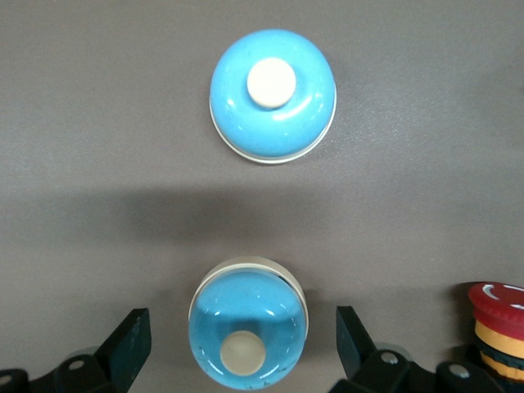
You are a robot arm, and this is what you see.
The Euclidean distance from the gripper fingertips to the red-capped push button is 122 millimetres.
